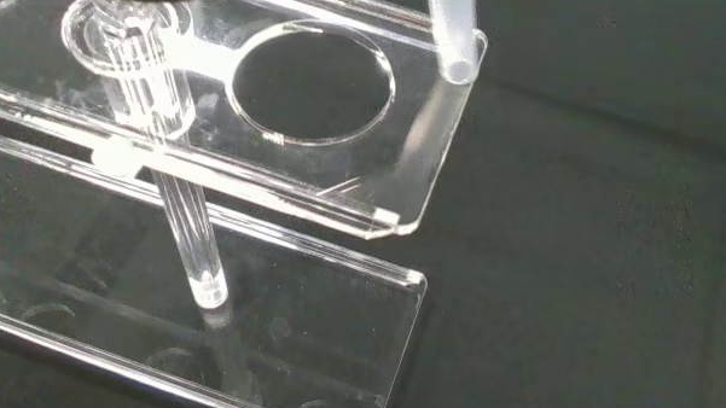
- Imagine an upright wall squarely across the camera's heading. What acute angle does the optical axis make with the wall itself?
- approximately 33°
